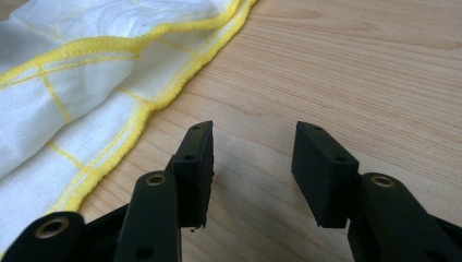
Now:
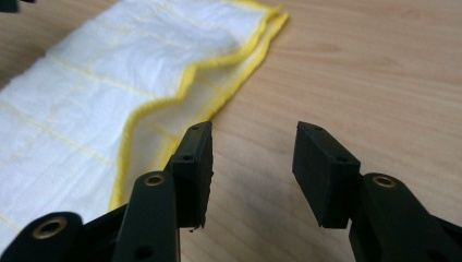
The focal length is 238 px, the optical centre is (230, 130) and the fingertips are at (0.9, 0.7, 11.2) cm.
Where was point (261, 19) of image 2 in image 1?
out of view
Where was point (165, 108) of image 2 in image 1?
[137, 70]
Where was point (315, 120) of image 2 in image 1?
[293, 83]
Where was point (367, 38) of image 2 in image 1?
[349, 5]
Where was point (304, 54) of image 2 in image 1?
[285, 20]
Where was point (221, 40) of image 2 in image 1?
[198, 4]
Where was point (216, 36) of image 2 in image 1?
[193, 1]
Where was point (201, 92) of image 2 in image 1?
[176, 57]
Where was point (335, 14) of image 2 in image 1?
out of view
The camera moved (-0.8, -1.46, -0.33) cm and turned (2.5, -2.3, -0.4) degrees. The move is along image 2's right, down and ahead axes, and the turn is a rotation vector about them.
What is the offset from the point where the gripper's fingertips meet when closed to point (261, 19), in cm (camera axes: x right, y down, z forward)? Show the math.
In image 1: out of view, so can't triangulate
Estimated depth ≈ 18.6 cm
Right of the camera = (x − centre x) × depth ÷ focal length = (261 − 230) × 18.6 ÷ 238 = 2.4 cm
Down from the camera = (y − centre y) × depth ÷ focal length = (19 − 130) × 18.6 ÷ 238 = -8.7 cm
Offset = (right, down, depth) − fingertips = (2.4, -8.7, 18.6) − (0.9, 0.7, 11.2) = (1.5, -9.4, 7.4) cm
Between the fingers? no
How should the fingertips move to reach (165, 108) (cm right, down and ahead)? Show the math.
In image 1: (137, 70)
Lens distortion: small
With the camera's turn undone = (137, 70) rotated by (-2.5, 2.3, 0.4) degrees = (149, 81)
Disparity in y = 81 − 108 = -27 px
Pixels from centre = 81 − 130 = -49 px
Depth = (focal length × move down − pixels from centre × move ahead) ÷ disparity = (238 × (-1.46) − (-49) × (-0.33)) ÷ (-27) = (-347.48 − 16.17) ÷ (-27) = -363.65 ÷ (-27) = 13.5 cm
Right of the camera = (x − centre x) × depth ÷ focal length = (165 − 230) × 13.5 ÷ 238 = -3.7 cm
Down from the camera = (y − centre y) × depth ÷ focal length = (108 − 130) × 13.5 ÷ 238 = -1.2 cm
Offset = (right, down, depth) − fingertips = (-3.7, -1.2, 13.5) − (0.9, 0.7, 11.2) = (-4.6, -1.9, 2.3) cm
Between the fingers? no
